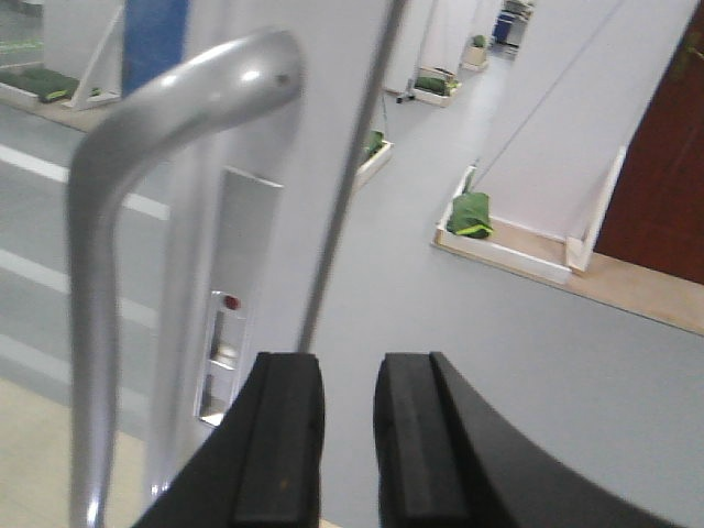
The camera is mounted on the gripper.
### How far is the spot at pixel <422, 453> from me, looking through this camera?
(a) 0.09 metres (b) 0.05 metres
a

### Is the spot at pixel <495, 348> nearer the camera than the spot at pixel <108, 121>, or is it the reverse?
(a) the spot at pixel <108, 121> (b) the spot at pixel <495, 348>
a

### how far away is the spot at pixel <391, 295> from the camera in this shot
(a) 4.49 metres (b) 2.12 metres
b

